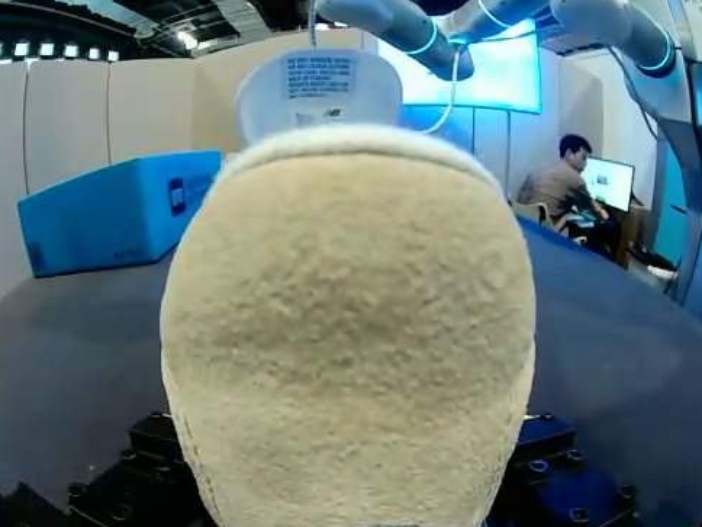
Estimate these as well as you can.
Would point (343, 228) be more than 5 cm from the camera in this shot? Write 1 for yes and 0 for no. 0
